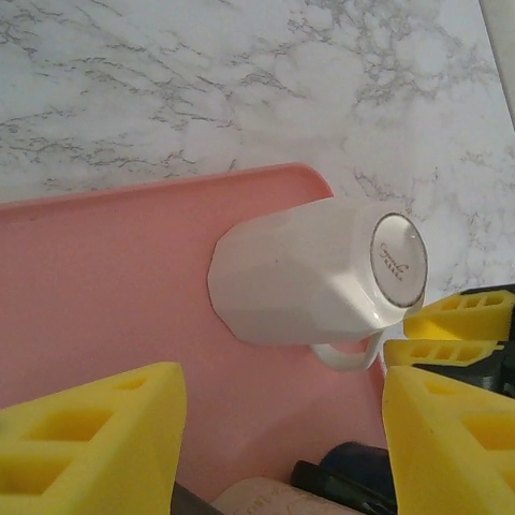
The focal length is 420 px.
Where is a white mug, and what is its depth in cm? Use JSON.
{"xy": [324, 273], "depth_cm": 18.6}
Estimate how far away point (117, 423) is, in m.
0.066
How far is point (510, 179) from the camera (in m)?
0.597
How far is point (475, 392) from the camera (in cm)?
7.7
